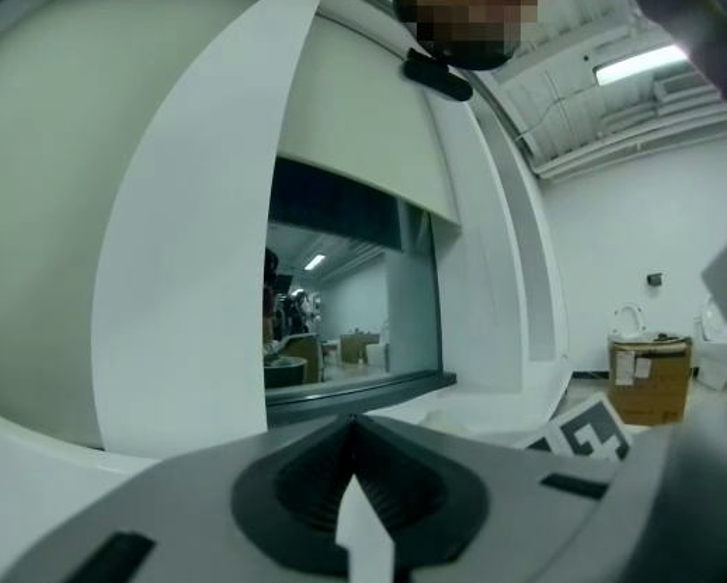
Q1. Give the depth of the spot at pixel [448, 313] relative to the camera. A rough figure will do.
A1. about 104cm

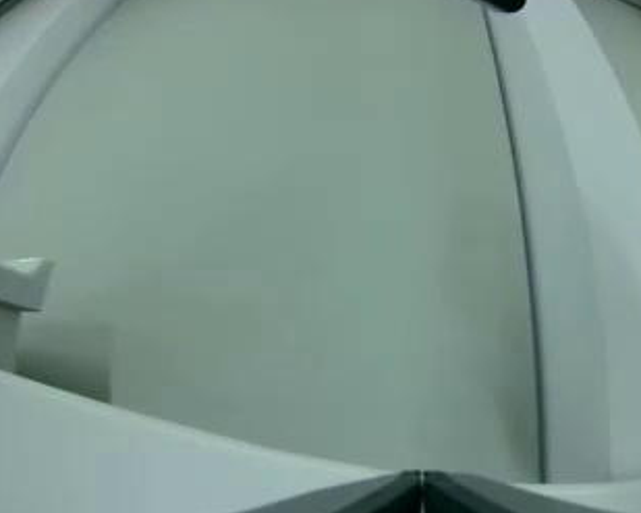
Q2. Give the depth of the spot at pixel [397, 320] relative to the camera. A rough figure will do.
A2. about 52cm

